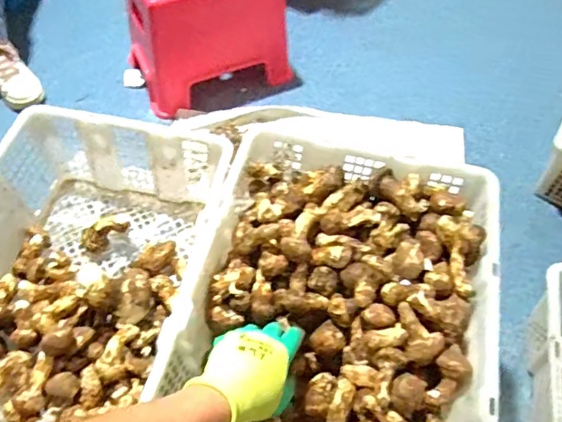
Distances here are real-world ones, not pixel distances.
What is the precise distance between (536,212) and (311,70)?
2.280ft

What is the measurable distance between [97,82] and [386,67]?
2.736 ft

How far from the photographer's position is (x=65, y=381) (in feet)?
2.119

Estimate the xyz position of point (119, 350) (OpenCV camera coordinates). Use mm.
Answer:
(-221, 190, 685)

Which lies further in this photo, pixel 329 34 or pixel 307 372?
pixel 329 34

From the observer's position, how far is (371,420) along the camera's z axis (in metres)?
0.599

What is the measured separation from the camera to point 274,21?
1343 mm

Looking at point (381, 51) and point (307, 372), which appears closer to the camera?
point (307, 372)

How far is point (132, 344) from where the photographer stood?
715 mm

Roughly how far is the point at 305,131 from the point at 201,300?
2.422 feet

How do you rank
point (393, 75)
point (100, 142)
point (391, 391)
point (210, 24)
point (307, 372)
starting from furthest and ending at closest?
point (393, 75) → point (210, 24) → point (100, 142) → point (307, 372) → point (391, 391)

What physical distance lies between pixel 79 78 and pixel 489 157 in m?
1.132

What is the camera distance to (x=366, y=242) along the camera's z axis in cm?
71.9

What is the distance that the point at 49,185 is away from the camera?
926 millimetres

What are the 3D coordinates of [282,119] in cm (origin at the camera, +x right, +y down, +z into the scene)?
(0.2, -23.7, 133.3)

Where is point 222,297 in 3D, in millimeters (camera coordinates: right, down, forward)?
(-77, 113, 665)

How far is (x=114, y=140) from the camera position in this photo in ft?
2.809

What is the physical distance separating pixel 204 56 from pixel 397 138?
1.758 feet

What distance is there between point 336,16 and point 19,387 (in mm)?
1458

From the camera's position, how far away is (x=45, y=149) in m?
0.872

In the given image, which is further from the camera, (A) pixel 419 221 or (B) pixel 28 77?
(B) pixel 28 77

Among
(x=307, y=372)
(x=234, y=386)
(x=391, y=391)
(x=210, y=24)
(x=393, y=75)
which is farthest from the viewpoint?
(x=393, y=75)

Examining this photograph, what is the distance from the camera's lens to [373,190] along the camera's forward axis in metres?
0.749
